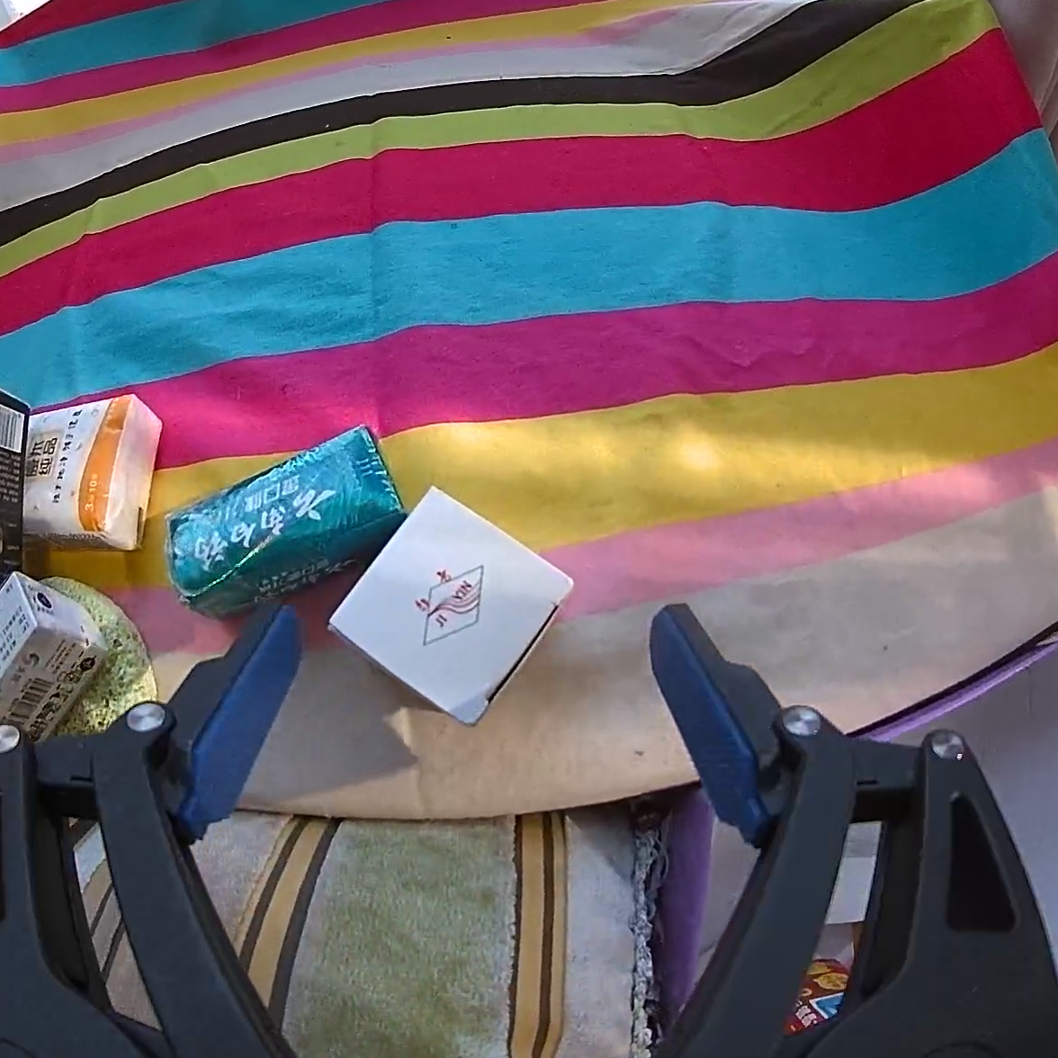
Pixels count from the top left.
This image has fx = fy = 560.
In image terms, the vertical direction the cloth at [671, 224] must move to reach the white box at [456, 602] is down.
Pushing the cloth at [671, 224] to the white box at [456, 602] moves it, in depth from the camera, closer
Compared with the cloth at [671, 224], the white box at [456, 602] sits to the left in the photo.
